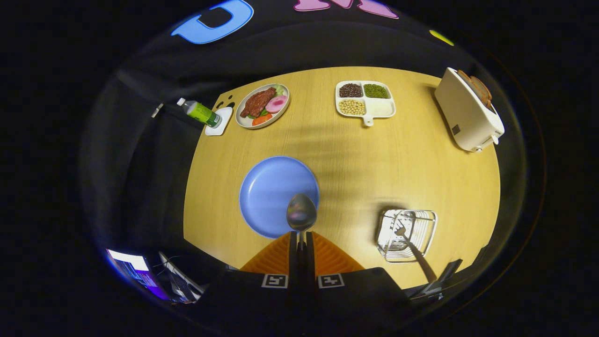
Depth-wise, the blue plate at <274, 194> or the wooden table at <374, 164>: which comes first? wooden table
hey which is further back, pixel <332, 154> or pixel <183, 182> pixel <183, 182>
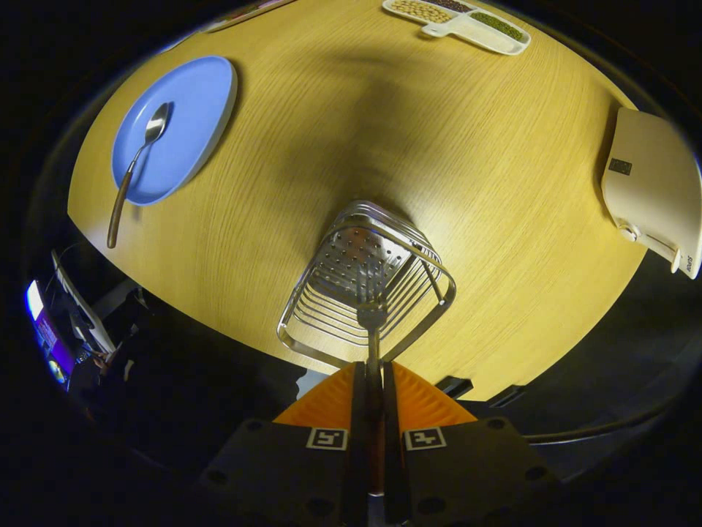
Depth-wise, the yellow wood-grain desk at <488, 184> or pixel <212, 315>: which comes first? yellow wood-grain desk at <488, 184>
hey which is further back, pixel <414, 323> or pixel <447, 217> pixel <414, 323>
